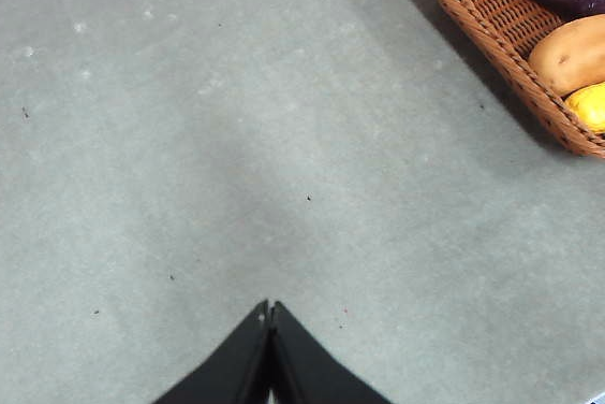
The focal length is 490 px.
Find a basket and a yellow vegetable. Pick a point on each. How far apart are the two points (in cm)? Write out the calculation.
Basket: pixel (501, 19), depth ≈ 49.6 cm
Yellow vegetable: pixel (567, 59), depth ≈ 42.2 cm
Offset across the image ≈ 6.8 cm
Depth offset = 49.6 - 42.2 = 7.4 cm
Straight-line distance = √(offset across the image² + depth offset²) = √(6.8² + 7.4²) = 10.0 cm
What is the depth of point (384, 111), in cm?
48.2
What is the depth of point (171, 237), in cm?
45.8
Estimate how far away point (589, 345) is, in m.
0.383
